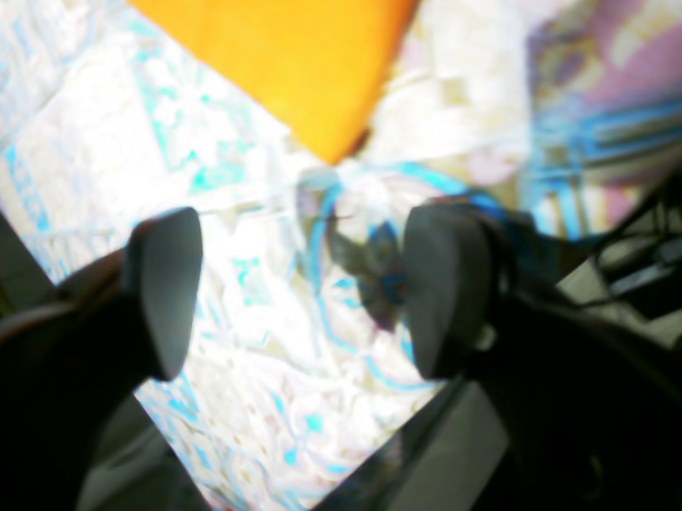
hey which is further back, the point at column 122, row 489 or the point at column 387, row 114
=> The point at column 122, row 489, by depth.
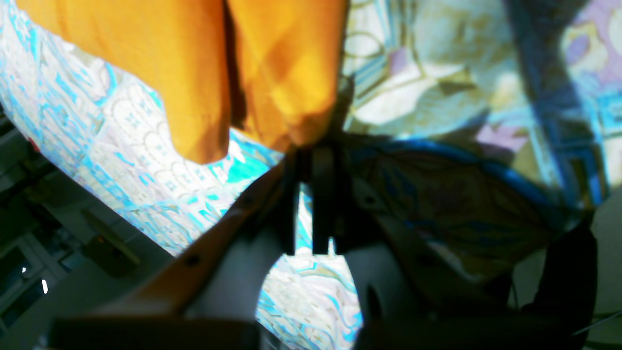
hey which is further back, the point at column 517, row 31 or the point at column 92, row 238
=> The point at column 92, row 238, by depth.
